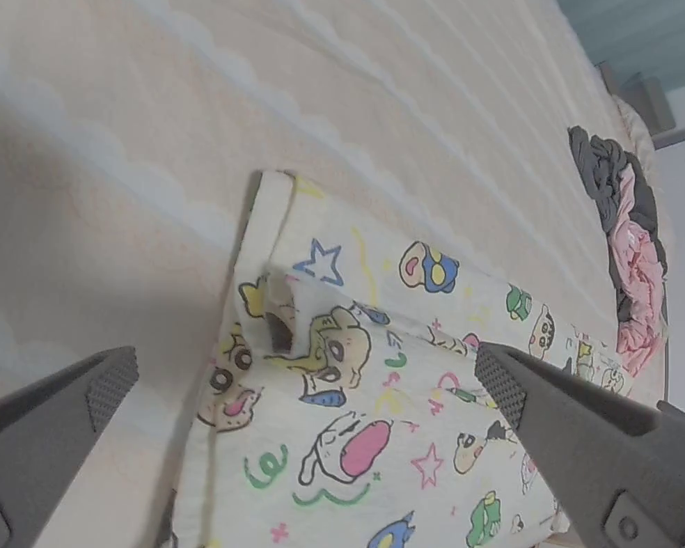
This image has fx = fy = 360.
Question: Camera distance of point (344, 488)?
Answer: 156 millimeters.

Question: Determine whether point (463, 202) is positioned at a distance of less than 400 millimeters from the camera.
Answer: Yes.

Question: How far is point (411, 466) from where the picture was taken?
Answer: 181 millimeters.

Question: please estimate depth for point (80, 173)
Answer: 108 millimeters.

Question: Tell me the distance from the viewpoint to point (188, 295).
Answer: 135 millimeters.

Question: Distance of point (104, 445) from the lens?
Answer: 111 millimeters.

Question: Along the viewing direction, how far away is point (21, 123)?
Answer: 92 millimeters.

Question: Between point (344, 488) and point (80, 173), what's the distance?
Answer: 169 millimeters.

